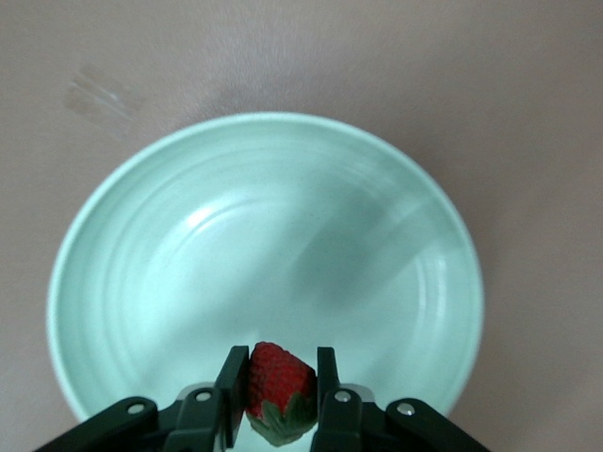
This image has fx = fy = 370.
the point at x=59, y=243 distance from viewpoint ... 0.176 m
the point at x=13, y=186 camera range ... 0.168 m
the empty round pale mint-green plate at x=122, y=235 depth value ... 0.166 m
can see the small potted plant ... no
